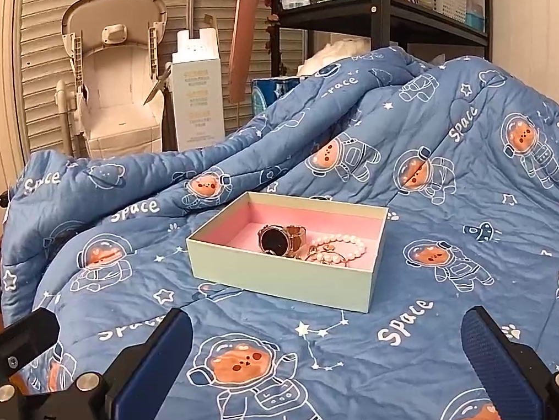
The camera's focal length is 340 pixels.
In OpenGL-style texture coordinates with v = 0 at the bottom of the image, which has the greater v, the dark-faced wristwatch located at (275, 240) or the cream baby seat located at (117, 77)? The cream baby seat.
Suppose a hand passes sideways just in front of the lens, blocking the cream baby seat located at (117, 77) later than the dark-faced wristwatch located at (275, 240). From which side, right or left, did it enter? Right.
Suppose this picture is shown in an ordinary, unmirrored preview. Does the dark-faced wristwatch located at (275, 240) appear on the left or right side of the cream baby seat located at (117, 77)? Right.
